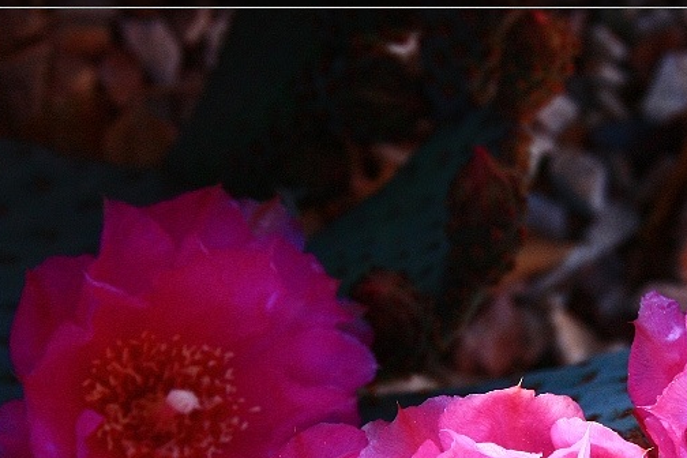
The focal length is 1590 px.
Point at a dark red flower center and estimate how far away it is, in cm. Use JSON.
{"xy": [165, 405], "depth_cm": 27.0}
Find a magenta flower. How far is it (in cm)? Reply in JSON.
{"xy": [169, 372], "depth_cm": 27.6}
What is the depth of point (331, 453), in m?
0.244
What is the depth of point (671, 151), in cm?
44.5
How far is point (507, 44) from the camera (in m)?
0.321
